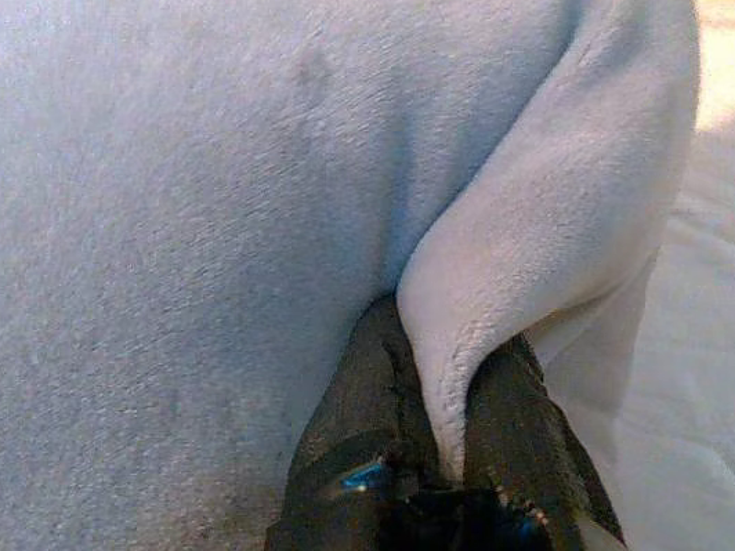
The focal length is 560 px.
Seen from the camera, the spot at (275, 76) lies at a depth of 3 inches.
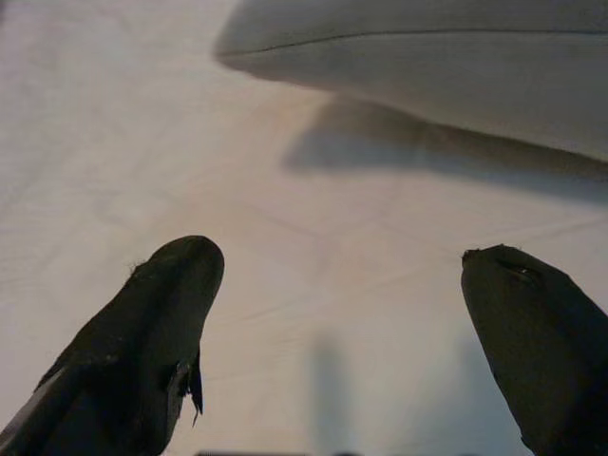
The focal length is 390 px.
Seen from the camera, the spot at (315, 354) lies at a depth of 8 inches.
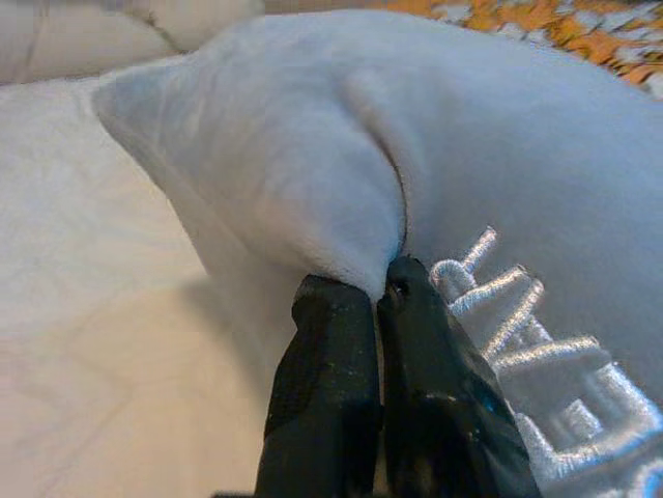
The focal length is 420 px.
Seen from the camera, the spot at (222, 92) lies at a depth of 6 inches.
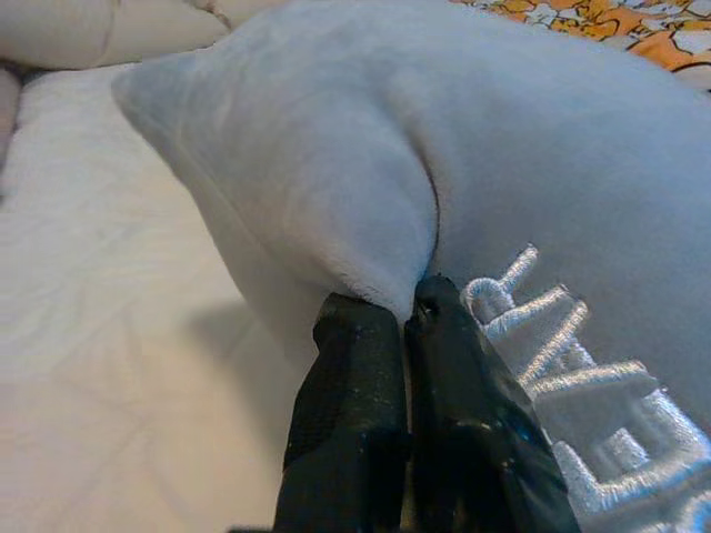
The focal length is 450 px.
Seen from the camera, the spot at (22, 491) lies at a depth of 11 inches.
